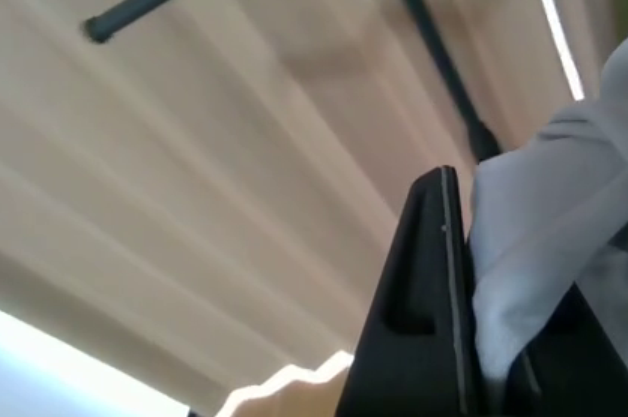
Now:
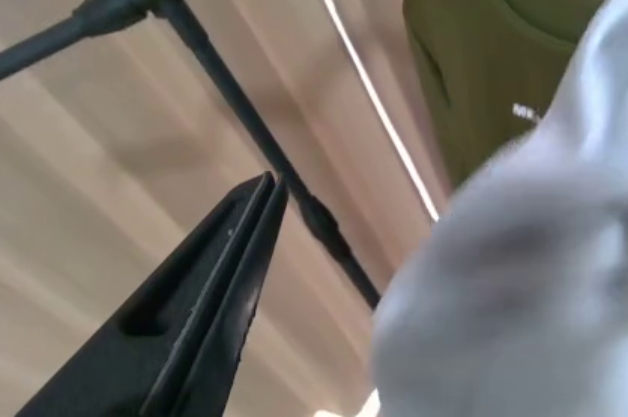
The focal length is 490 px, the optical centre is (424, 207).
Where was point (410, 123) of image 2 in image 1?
[583, 44]
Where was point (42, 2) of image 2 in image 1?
out of view
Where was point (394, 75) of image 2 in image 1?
out of view
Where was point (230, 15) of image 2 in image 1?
out of view
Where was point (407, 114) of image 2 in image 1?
[582, 33]
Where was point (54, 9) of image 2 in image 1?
out of view
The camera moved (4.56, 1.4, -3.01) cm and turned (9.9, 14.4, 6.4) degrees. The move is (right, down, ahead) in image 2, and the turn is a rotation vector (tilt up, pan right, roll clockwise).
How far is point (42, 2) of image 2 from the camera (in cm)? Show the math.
Same point in image 1: out of view, so can't triangulate
Depth by eye ≈ 52.9 cm
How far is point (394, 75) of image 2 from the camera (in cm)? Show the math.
Same point in image 1: out of view, so can't triangulate
Depth by eye ≈ 72.1 cm
